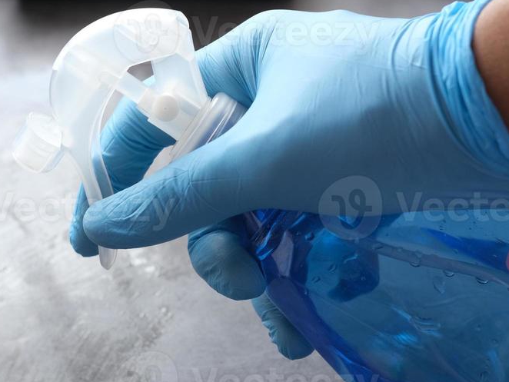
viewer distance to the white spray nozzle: 18.4 inches.
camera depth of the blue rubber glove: 18.1 inches.
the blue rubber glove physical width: 4.4 inches.
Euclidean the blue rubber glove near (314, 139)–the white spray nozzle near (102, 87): 2.8 inches.
